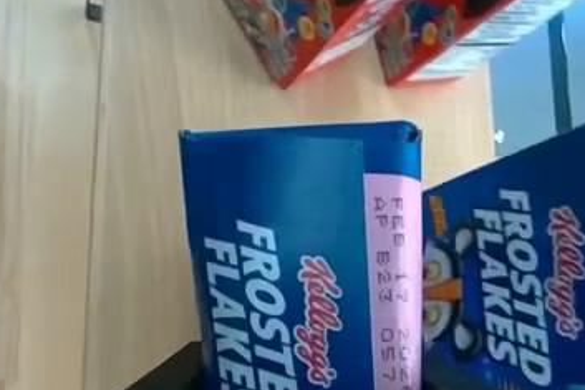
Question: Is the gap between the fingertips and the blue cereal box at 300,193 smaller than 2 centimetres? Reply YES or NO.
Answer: NO

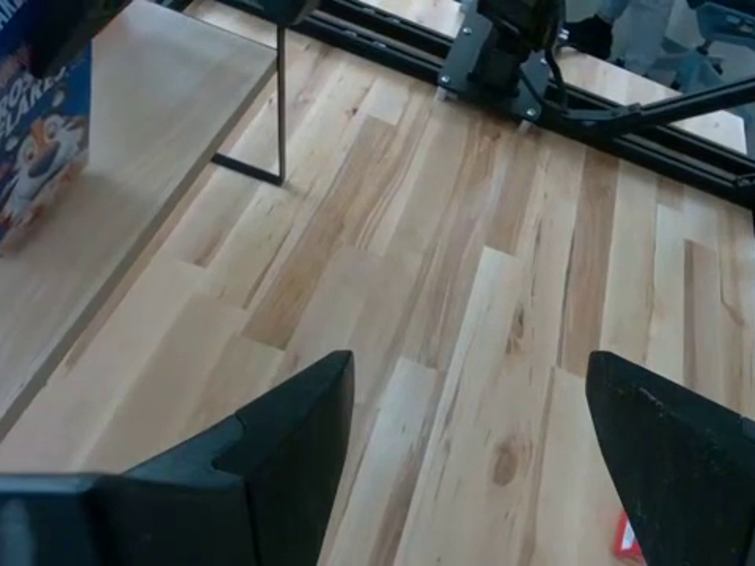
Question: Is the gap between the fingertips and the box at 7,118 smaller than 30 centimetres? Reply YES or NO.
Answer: YES

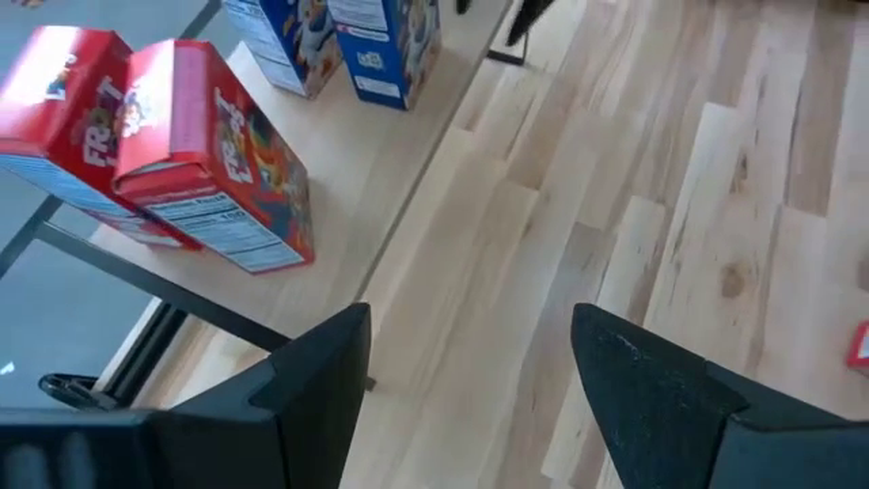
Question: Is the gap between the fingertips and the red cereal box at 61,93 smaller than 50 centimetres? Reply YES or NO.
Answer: YES

